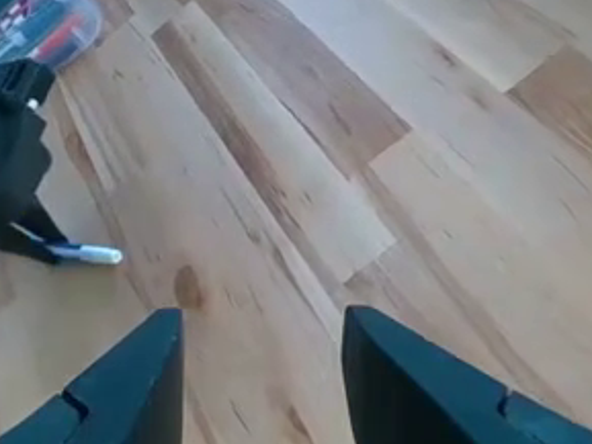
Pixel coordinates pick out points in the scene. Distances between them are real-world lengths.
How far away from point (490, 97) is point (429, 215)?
7.1 cm

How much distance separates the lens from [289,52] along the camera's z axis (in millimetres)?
432

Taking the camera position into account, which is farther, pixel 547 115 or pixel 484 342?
pixel 547 115

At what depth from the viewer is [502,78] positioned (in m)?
0.355

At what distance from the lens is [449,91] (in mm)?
366

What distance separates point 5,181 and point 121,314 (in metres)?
0.108

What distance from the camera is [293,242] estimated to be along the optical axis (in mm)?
366

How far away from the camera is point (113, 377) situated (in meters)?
0.077

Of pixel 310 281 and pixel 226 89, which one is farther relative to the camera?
pixel 226 89

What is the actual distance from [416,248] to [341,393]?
0.079 metres

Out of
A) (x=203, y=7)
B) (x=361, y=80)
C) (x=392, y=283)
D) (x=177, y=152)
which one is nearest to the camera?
(x=392, y=283)

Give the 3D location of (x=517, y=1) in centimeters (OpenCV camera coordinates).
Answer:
(11.7, -11.9, 37.3)

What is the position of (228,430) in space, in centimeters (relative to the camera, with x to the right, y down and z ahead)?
(-3.5, 10.5, 33.1)

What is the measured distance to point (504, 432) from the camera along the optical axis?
68 millimetres

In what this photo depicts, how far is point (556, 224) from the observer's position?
0.311m

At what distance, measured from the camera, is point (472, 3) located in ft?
1.267

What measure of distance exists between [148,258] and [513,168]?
0.700 ft

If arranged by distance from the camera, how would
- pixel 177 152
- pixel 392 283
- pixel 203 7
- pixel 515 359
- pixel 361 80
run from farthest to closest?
pixel 203 7
pixel 177 152
pixel 361 80
pixel 392 283
pixel 515 359

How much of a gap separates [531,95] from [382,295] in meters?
0.124

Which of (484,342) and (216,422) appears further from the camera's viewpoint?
(216,422)

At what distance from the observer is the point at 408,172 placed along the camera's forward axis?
1.162 ft

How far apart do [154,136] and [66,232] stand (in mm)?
92

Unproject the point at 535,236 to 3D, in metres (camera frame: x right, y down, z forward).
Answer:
(0.105, 0.006, 0.312)
